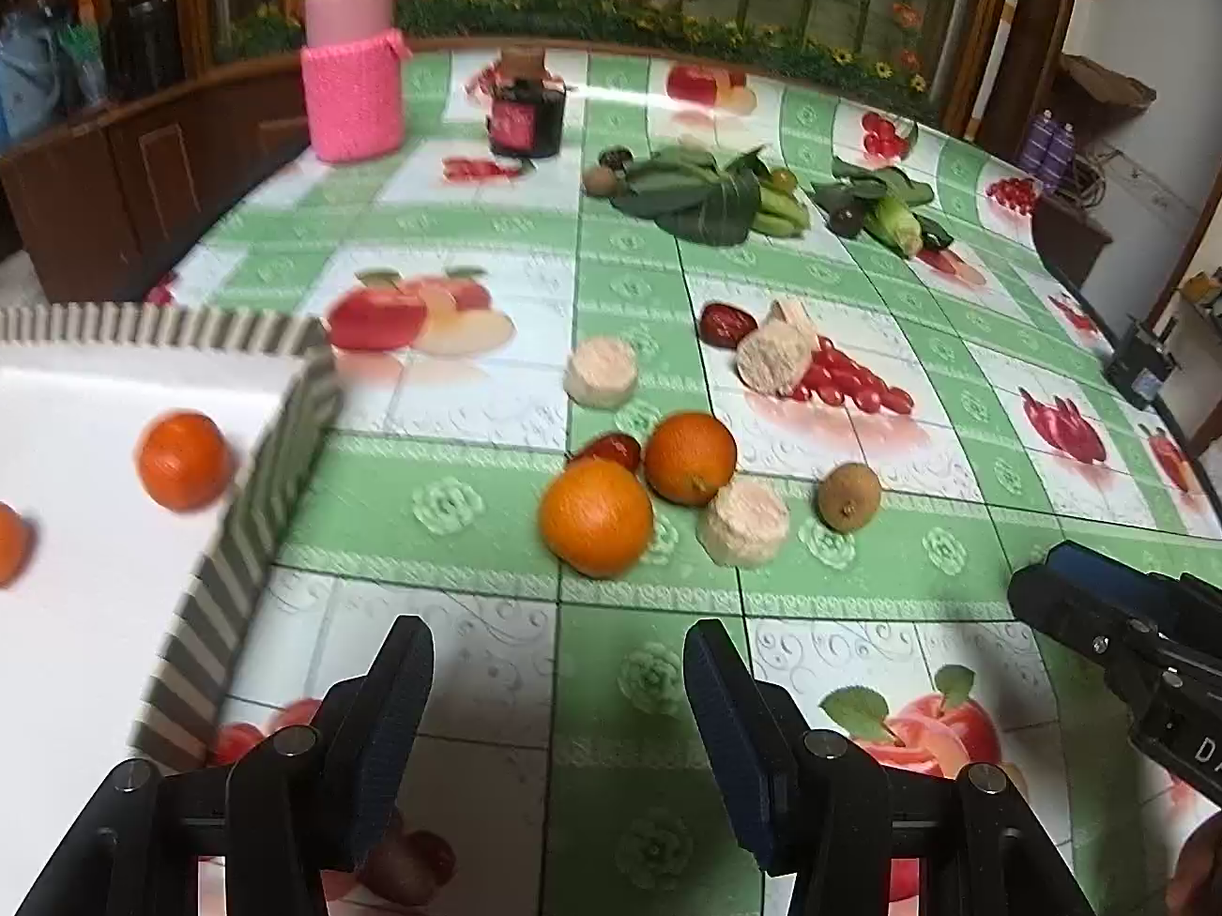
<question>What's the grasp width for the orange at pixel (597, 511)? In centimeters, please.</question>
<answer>About 3.3 cm across.</answer>
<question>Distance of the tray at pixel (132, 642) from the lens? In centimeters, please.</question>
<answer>I'd say 13.7 cm.</answer>
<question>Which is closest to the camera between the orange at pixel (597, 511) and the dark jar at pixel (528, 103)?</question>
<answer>The orange, by the look of it.</answer>
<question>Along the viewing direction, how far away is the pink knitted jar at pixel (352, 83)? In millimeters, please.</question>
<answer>About 325 mm from the camera.</answer>
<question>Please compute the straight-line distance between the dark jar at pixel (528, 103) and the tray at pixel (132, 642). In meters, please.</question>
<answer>Looks like 0.414 m.</answer>
